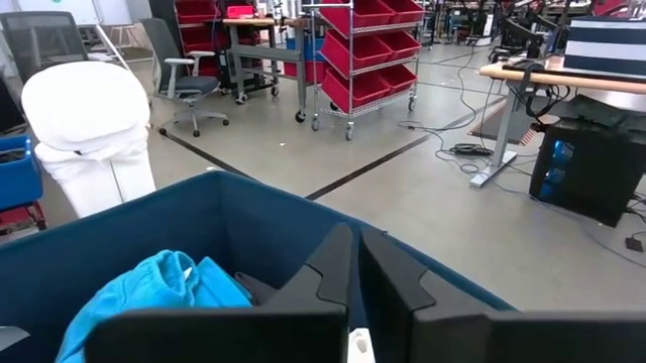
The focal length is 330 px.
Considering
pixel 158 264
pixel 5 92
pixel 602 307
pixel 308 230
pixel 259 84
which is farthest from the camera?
pixel 259 84

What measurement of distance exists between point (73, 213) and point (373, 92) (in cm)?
248.5

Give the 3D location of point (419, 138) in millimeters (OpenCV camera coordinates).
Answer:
(856, -408, 2953)

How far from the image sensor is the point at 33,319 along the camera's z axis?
265 mm

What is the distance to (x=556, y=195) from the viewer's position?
1.97m

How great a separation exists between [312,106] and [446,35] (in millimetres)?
3918

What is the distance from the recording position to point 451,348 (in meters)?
0.05

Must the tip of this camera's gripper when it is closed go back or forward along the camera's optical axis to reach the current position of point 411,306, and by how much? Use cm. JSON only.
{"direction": "back", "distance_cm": 4.9}

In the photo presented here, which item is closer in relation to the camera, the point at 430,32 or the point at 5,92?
the point at 5,92

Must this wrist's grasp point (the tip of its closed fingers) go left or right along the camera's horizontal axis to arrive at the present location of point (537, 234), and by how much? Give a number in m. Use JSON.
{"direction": "right", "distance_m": 1.153}

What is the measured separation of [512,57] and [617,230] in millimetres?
1146

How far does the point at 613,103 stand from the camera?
5.727 ft

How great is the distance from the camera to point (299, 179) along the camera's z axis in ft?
7.75

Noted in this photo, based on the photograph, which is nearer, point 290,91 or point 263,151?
point 263,151

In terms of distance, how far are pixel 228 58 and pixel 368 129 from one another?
2.05 metres

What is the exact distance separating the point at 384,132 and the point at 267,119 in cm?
125.9

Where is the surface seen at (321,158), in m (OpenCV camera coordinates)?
(-0.025, -0.202, 2.653)

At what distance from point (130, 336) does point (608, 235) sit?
2329 mm

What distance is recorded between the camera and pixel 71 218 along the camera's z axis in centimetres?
195.6

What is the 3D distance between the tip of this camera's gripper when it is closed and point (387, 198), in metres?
2.05

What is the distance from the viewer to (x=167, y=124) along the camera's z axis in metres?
3.43

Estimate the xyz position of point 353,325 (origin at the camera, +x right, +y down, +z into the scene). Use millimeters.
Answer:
(25, 123, 284)

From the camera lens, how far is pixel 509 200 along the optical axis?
6.771 ft

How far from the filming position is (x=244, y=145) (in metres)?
2.92

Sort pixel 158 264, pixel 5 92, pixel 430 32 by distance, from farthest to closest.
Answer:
1. pixel 430 32
2. pixel 5 92
3. pixel 158 264

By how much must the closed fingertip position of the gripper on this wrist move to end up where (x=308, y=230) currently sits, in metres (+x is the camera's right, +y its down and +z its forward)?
(-0.025, 0.024, 0.191)

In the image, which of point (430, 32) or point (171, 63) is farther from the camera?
point (430, 32)
